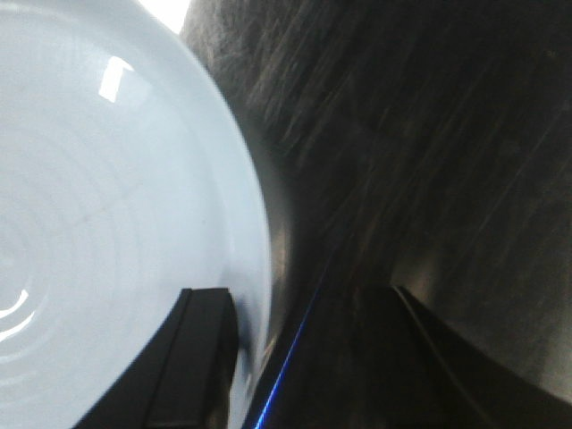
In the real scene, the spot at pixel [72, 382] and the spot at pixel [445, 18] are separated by 159 millimetres, point to point.
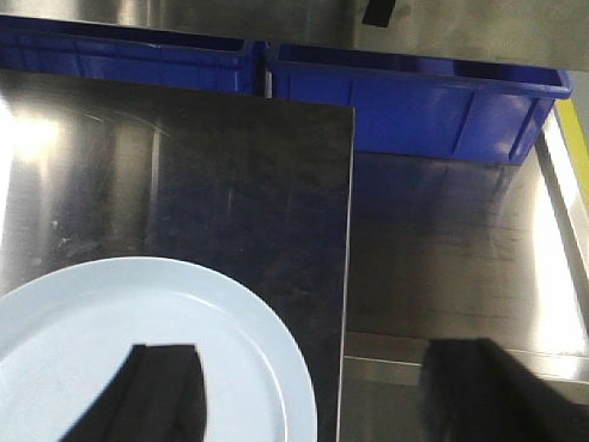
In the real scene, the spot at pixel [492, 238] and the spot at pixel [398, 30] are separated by 613 millimetres, point to point.
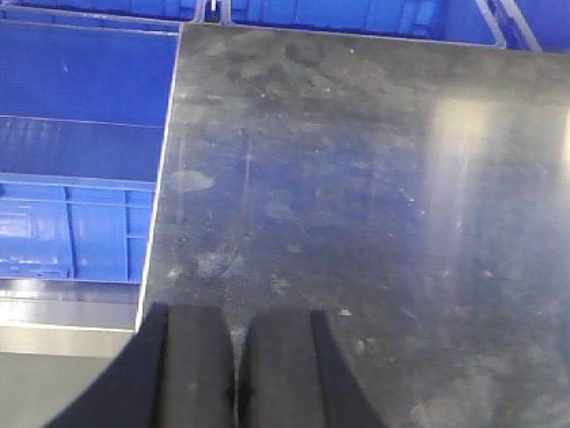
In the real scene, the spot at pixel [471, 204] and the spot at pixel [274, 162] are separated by 111 millimetres, point to point.
